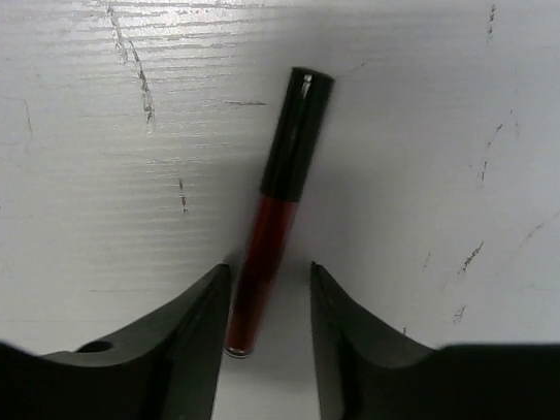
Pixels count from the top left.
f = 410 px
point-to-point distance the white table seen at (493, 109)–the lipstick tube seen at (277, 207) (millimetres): 76
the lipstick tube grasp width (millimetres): 12
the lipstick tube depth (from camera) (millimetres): 132
